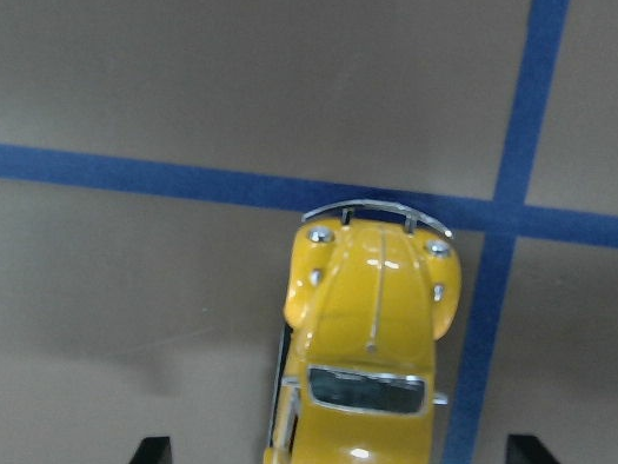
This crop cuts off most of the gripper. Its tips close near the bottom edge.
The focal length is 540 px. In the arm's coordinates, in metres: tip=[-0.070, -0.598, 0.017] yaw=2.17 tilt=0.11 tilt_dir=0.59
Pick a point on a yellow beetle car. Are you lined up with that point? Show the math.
Yellow beetle car: pixel (367, 403)
Going straight down, the gripper lands at: (341, 447)
Offset right in the picture ≈ 0.006 m
Offset up in the picture ≈ 0.023 m
Picture right, in the arm's axes = (cos(yaw), sin(yaw)) = (cos(2.17), sin(2.17)) = (-0.564, 0.826)
Picture up, in the arm's axes = (-sin(yaw), cos(yaw)) = (-0.826, -0.564)
Move = offset right × picture right + offset up × picture up = 0.006 × (-0.564, 0.826) + 0.023 × (-0.826, -0.564) = (-0.022, -0.008) m
Goal = tip + move = (-0.070, -0.598) + (-0.022, -0.008) = (-0.092, -0.606) m
Distance to move = √((-0.022)² + (-0.008)²) = 0.023 m
Lined up (within 0.02 m)? 0.023 ≥ 0.02, so no
